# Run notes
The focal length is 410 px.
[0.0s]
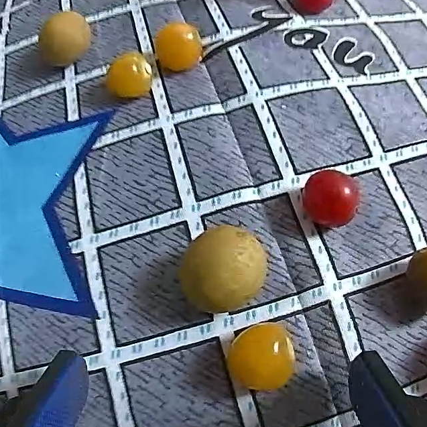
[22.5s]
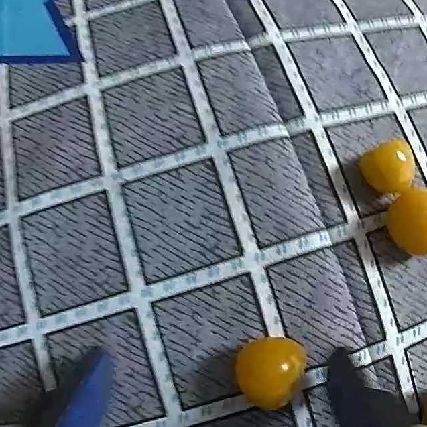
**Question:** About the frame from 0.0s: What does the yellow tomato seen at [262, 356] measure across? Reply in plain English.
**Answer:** 2 cm or so.

